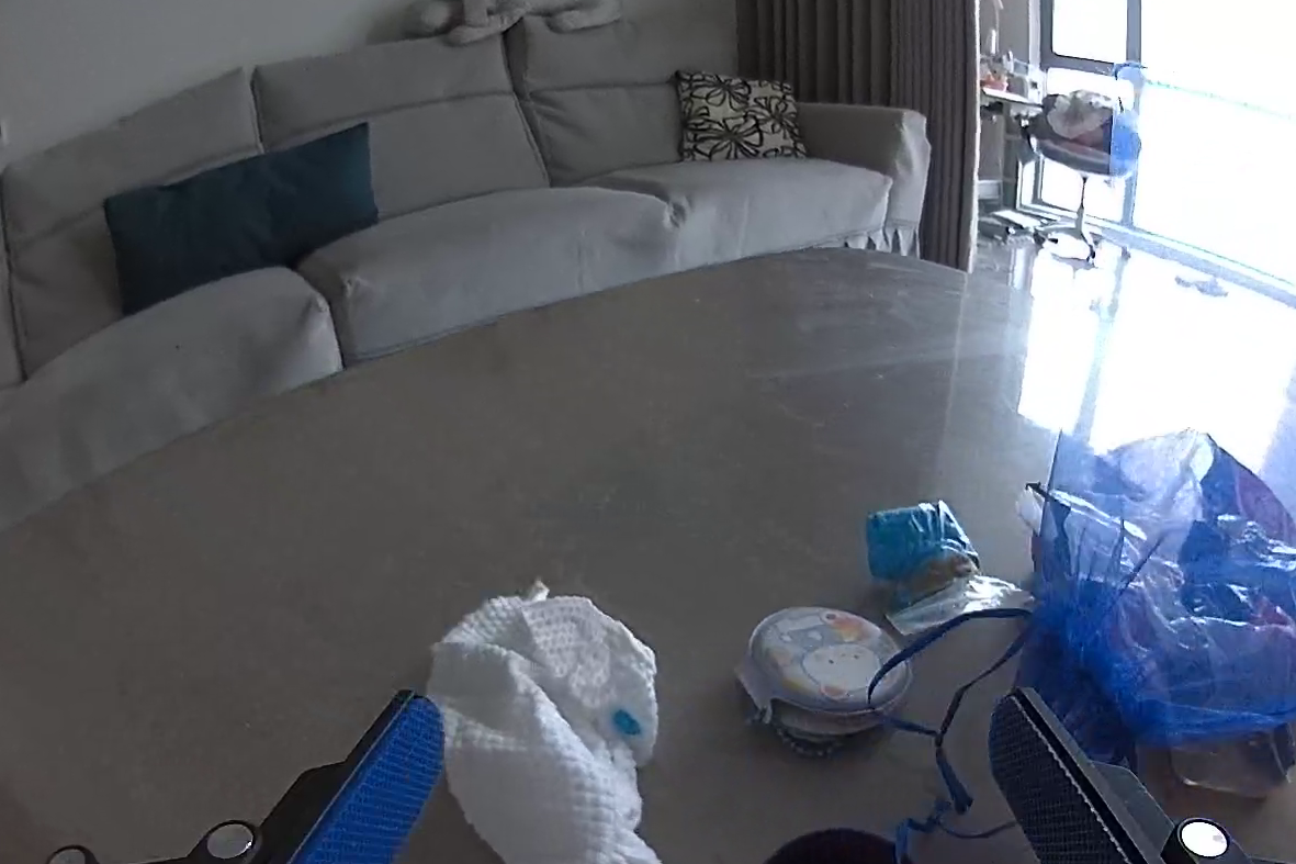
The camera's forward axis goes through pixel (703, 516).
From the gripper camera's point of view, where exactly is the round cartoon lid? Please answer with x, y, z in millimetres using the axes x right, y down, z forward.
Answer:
[36, 48, 219]
